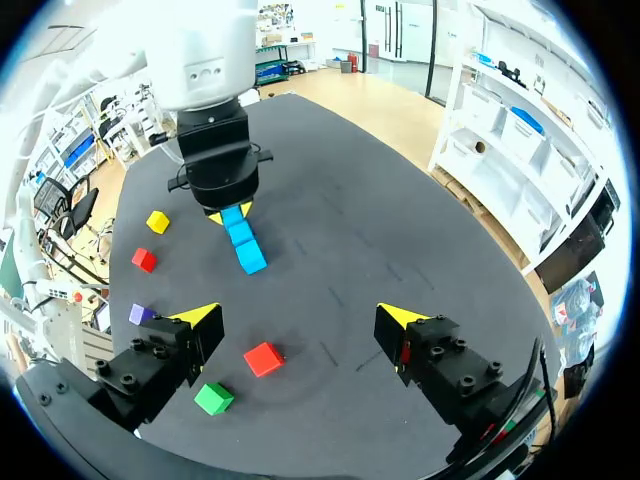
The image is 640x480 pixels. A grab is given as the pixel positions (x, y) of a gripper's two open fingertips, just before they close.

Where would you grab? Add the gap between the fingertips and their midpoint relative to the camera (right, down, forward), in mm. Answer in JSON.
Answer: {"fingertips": [[136, 272], [159, 253]], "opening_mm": 64, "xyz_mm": [-281, 54, 294]}

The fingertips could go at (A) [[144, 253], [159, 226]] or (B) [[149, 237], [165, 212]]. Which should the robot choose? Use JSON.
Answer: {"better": "B", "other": "finger_hits_object"}

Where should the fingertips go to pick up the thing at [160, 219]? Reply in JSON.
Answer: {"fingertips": [[151, 235], [168, 214]]}

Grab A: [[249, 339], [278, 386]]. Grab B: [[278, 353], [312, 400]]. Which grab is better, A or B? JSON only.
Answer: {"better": "A", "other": "finger_hits_object"}

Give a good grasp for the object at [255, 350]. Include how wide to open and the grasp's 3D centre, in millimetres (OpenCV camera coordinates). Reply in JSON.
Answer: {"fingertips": [[249, 371], [287, 348]], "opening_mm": 54, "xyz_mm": [-44, 146, 208]}

